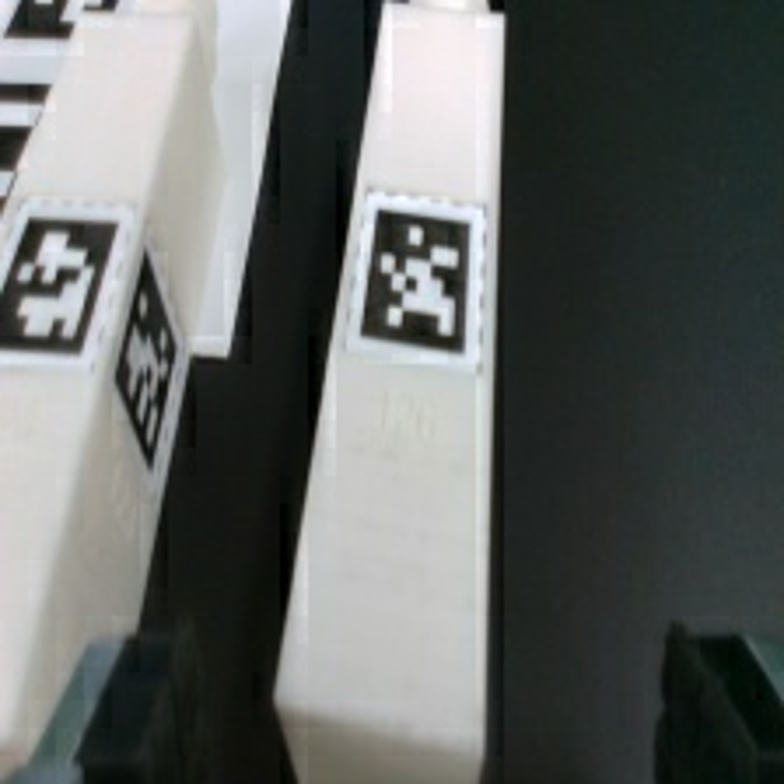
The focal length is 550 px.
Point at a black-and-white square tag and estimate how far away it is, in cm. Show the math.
Pixel: (418, 285)
Endpoints: (357, 273), (482, 286)
Span in the image = sqrt((482 - 357)**2 + (286 - 273)**2) = 126 px
True span ~ 2.4 cm
Depth = focal length * true span / span in the image = 550 * 2.4 / 126 = 10.5 cm
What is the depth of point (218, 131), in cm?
15.4
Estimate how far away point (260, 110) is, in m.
0.174
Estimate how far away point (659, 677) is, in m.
0.111
